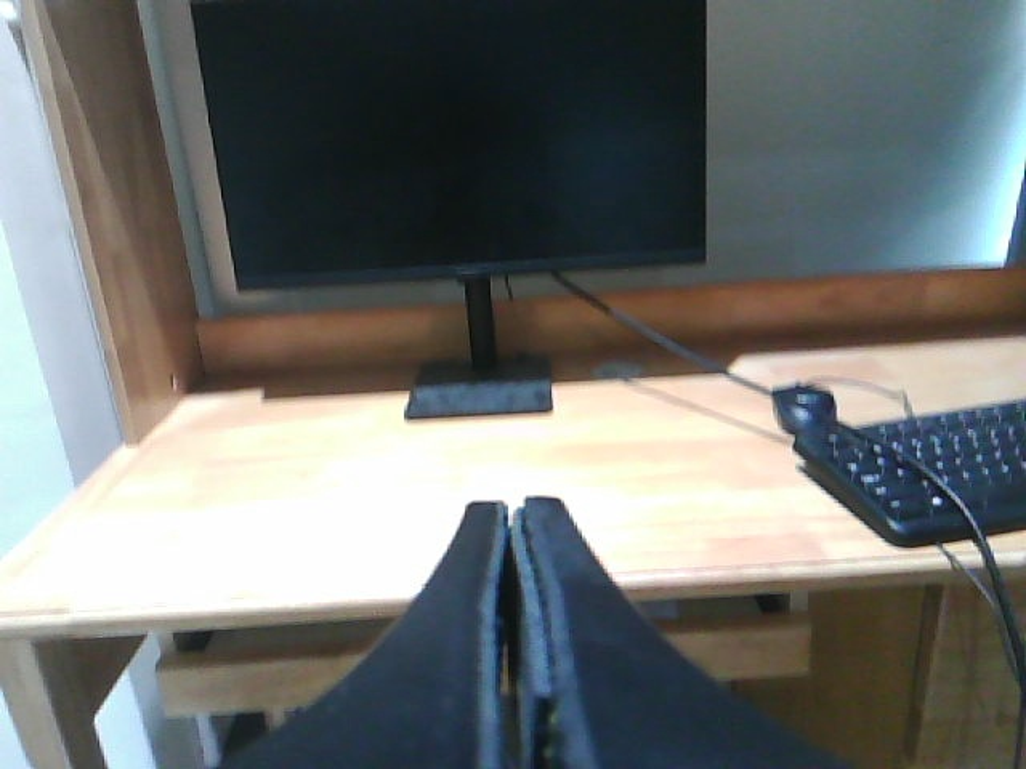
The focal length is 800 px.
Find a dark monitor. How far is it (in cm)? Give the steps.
Location: (449, 138)
Opposite edges: (223, 209), (706, 209)
Size in pixels = 706 − 223 = 483 px
Real size ≈ 53.2 cm
Depth = focal length × real size / size in pixels = 800 × 53.2 / 483 = 88.1 cm
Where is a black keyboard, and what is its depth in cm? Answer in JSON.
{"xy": [933, 462], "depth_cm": 68.3}
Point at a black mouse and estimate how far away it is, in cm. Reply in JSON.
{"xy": [802, 404], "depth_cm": 81.8}
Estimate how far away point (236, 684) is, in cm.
64.8
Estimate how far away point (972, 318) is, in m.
1.103
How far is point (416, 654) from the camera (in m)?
0.076
